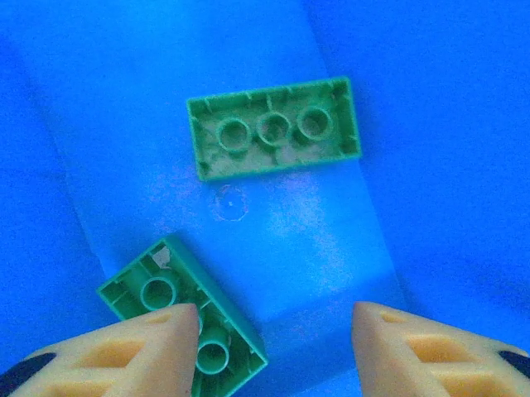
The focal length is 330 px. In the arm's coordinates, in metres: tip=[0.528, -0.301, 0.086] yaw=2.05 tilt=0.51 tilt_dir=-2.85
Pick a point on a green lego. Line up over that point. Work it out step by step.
Green lego: pixel (277, 128)
Going straight down, the gripper lands at: (261, 282)
Offset right in the picture ≈ 0.005 m
Offset up in the picture ≈ 0.066 m
Picture right, in the arm's axes = (cos(yaw), sin(yaw)) = (cos(2.05), sin(2.05)) = (-0.461, 0.887)
Picture up, in the arm's axes = (-sin(yaw), cos(yaw)) = (-0.887, -0.461)
Move = offset right · picture right + offset up · picture up = 0.005 · (-0.461, 0.887) + 0.066 · (-0.887, -0.461) = (-0.061, -0.026) m
Target = tip + move = (0.528, -0.301) + (-0.061, -0.026) = (0.467, -0.327) m
Length of the move = √((-0.061)² + (-0.026)²) = 0.066 m
Already lined up (within 0.02 m)? 0.066 ≥ 0.02, so no
